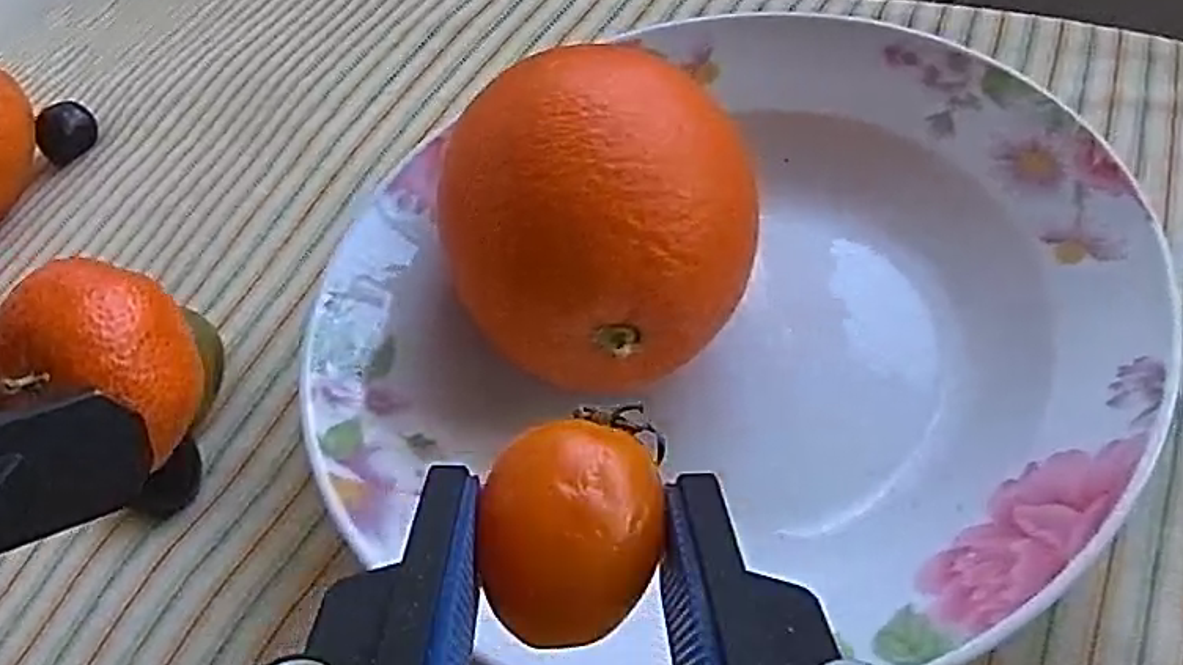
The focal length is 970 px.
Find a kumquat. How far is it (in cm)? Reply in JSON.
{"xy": [571, 533], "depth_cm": 10.8}
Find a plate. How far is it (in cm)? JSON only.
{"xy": [1103, 396], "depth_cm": 15.3}
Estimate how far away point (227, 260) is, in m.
0.27
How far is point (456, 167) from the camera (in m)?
0.19
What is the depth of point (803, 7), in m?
0.30
